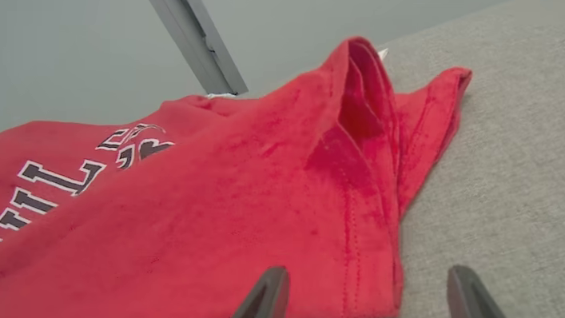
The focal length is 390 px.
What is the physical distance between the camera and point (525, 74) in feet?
0.658

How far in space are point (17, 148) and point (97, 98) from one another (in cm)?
43.1

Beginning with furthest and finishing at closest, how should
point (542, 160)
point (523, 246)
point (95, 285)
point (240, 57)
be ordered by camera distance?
1. point (240, 57)
2. point (95, 285)
3. point (542, 160)
4. point (523, 246)

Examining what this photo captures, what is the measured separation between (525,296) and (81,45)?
0.698 m

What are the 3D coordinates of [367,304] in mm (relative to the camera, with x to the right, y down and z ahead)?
(25, 45, 115)

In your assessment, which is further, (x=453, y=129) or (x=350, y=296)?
(x=453, y=129)

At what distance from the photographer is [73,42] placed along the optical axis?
2.196 ft

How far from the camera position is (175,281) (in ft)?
0.525

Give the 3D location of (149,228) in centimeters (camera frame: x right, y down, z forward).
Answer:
(-5.6, 3.0, 17.9)

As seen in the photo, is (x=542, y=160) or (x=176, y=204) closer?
(x=542, y=160)

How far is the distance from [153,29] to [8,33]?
0.654 feet

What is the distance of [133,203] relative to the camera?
0.187m

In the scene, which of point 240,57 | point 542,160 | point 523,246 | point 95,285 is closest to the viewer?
point 523,246

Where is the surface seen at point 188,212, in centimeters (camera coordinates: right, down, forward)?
(-3.9, 2.3, 17.6)

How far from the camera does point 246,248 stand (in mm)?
156

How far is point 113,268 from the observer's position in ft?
0.577

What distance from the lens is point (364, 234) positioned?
0.136 m

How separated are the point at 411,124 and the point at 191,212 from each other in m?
0.104

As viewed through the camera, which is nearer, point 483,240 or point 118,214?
point 483,240

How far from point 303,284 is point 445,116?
0.335 feet

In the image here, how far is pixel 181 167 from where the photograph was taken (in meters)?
0.188

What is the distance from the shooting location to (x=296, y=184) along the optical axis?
0.163 m
